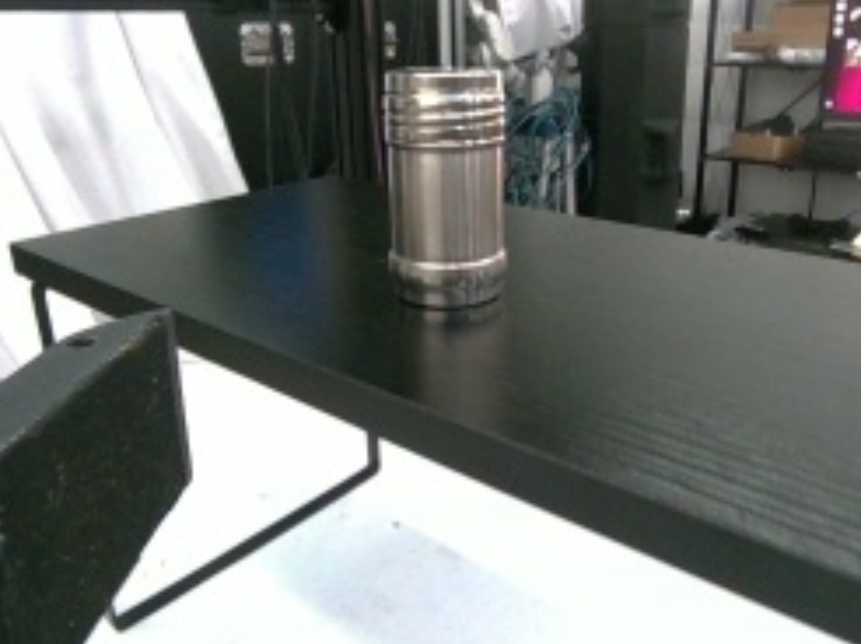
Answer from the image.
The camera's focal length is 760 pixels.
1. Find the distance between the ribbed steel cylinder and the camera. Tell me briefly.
Close to 0.251 m.
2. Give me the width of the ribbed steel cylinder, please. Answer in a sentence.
It measures about 0.038 m.
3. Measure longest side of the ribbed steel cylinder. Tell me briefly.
0.081 m end to end.
